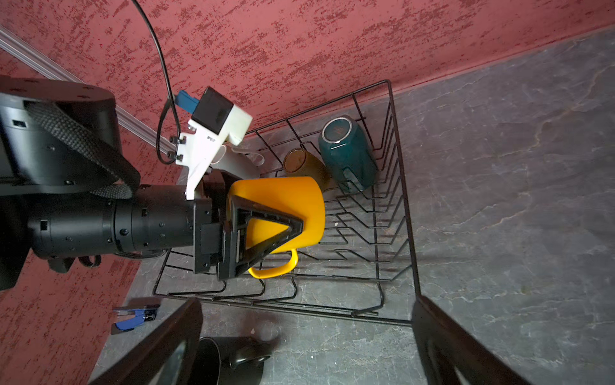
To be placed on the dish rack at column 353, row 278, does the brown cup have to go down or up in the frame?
down
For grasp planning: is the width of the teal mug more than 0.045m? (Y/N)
Y
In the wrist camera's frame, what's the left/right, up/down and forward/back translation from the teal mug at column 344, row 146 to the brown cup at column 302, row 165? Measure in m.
left: 0.061m, then down: 0.018m, then forward: 0.068m
